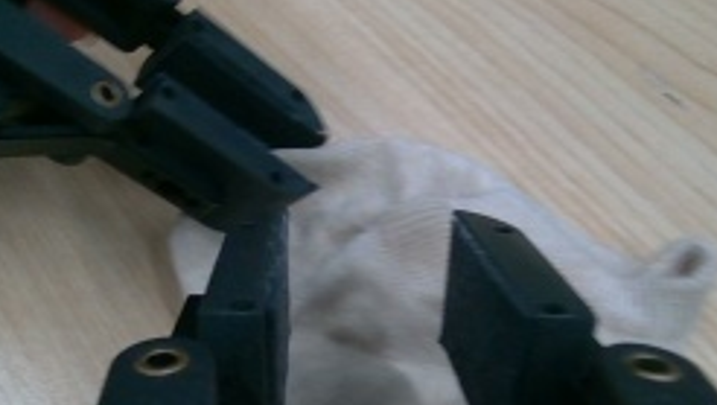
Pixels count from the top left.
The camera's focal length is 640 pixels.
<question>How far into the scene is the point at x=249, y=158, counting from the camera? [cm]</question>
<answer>The camera is 13.0 cm from the point at x=249, y=158.</answer>
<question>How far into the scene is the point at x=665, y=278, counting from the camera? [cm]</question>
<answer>The camera is 14.6 cm from the point at x=665, y=278.</answer>
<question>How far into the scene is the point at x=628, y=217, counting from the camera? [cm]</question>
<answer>The camera is 16.2 cm from the point at x=628, y=217.</answer>
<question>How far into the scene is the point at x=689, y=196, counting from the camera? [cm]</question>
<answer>The camera is 16.9 cm from the point at x=689, y=196.</answer>
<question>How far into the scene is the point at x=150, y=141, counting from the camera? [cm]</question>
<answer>The camera is 12.3 cm from the point at x=150, y=141.</answer>
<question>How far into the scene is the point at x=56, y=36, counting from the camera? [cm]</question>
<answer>The camera is 10.9 cm from the point at x=56, y=36.</answer>
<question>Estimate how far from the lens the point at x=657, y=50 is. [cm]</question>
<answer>Depth: 20.3 cm.</answer>
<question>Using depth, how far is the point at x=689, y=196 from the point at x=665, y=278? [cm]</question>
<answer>I get 3.3 cm.</answer>
